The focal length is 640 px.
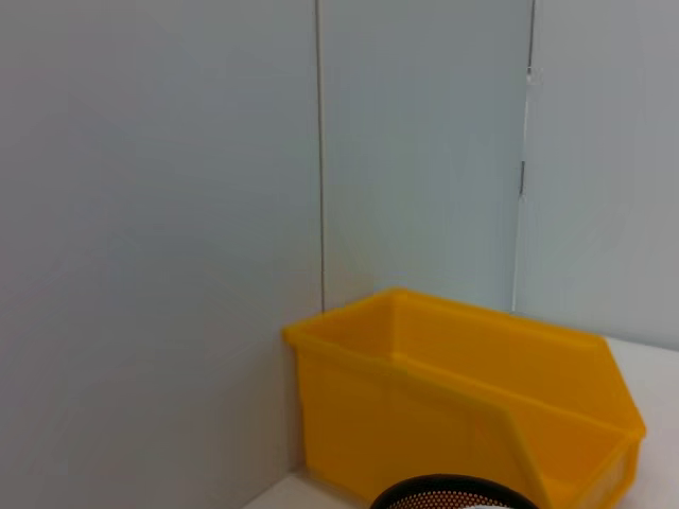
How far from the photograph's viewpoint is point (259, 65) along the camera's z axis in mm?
417

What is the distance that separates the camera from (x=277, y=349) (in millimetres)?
472

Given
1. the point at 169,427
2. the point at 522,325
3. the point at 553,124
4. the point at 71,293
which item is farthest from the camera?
the point at 553,124

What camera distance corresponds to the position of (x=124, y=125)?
1.136 ft

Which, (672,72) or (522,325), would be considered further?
(672,72)

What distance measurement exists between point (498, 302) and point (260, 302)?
0.437 metres

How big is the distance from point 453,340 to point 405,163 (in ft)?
0.539

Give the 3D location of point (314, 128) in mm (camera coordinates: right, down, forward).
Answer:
(-13, -94, 470)

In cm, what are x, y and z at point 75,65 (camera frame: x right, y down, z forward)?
(-12.5, -9.4, 32.0)

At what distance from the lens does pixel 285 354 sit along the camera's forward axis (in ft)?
1.572

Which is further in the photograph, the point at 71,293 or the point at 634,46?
the point at 634,46

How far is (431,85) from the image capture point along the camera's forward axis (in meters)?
0.593

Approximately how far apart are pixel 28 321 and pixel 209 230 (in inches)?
4.76

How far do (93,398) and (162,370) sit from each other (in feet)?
0.150

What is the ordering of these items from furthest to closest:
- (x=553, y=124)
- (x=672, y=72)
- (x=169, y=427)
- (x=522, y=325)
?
(x=553, y=124), (x=672, y=72), (x=522, y=325), (x=169, y=427)

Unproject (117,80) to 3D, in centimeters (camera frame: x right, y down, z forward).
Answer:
(-11.2, -9.2, 33.9)

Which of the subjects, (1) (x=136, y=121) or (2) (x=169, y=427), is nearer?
(1) (x=136, y=121)

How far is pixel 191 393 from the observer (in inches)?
16.22

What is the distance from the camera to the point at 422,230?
621 mm

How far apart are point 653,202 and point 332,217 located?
0.419 metres

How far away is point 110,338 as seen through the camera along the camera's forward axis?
0.359m

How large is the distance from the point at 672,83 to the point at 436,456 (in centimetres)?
51.1

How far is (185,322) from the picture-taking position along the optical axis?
0.400 metres
